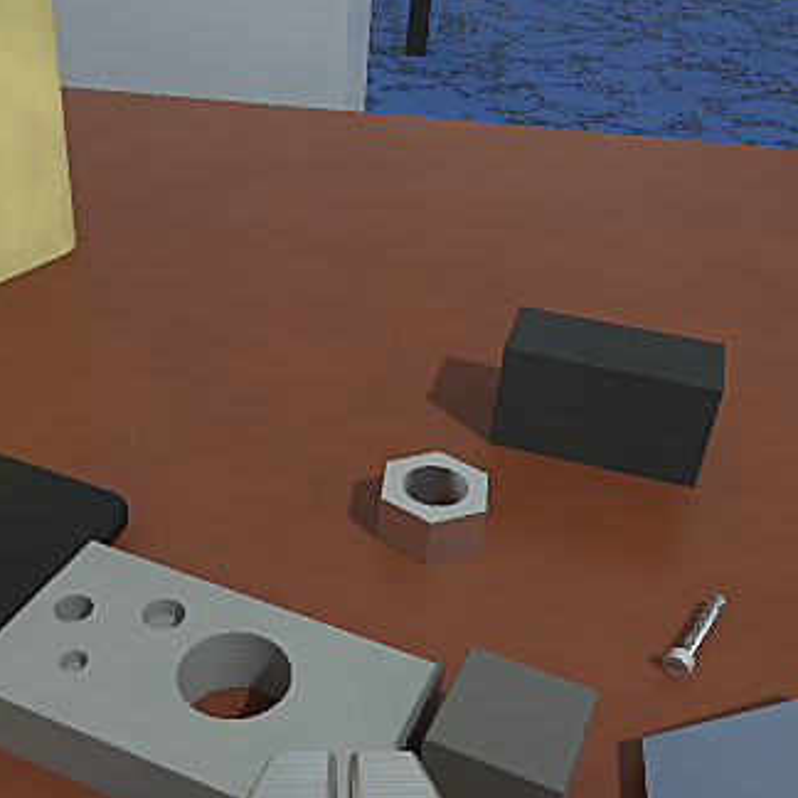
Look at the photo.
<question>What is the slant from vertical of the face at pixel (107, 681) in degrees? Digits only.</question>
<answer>90</answer>
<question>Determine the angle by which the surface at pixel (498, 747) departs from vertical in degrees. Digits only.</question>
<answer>90</answer>
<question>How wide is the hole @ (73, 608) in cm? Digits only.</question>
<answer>1.0</answer>
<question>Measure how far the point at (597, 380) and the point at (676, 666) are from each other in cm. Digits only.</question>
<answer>10.2</answer>
